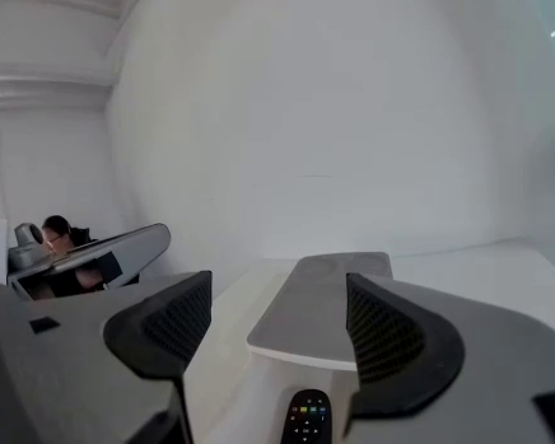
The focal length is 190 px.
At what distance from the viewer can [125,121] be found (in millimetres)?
973

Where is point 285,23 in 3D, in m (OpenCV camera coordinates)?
(0.029, -0.574, 0.379)

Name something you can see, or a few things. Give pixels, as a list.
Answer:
- remote (302,439)

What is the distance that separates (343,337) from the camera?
0.763ft

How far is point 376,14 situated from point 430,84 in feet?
0.758

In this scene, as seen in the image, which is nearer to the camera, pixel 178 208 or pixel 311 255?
pixel 311 255

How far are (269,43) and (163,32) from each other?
71.5 centimetres

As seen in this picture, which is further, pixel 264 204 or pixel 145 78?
pixel 145 78

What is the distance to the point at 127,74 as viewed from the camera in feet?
2.728

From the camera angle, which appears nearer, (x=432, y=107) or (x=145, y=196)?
(x=432, y=107)

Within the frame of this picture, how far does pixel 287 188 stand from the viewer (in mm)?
579

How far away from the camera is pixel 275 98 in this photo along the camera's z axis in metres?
0.488

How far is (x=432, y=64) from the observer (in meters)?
0.279

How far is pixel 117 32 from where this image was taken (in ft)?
2.694

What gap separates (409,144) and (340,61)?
0.901 feet

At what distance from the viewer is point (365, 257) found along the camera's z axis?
0.387 m

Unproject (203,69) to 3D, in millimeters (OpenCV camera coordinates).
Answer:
(-293, -578, 563)

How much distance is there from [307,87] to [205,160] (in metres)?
0.477
